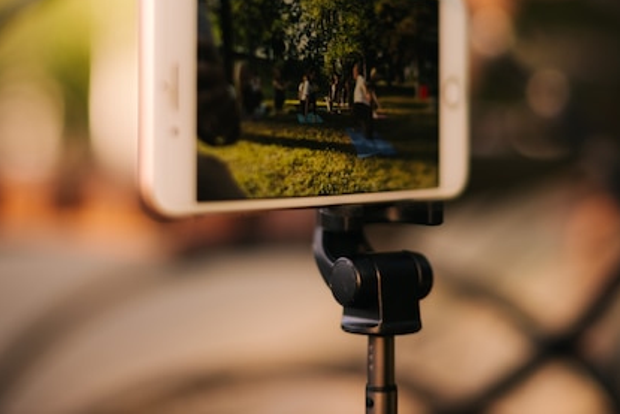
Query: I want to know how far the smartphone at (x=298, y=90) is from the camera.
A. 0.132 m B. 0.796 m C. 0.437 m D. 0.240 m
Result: C
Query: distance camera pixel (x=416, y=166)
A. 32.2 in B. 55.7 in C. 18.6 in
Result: C
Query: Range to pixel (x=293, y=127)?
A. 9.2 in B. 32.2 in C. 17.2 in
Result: C
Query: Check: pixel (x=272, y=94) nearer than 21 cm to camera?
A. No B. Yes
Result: A
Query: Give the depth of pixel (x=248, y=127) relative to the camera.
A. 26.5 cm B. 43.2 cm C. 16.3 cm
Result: B
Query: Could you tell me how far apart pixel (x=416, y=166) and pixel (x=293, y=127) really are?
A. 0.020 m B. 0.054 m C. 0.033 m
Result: B
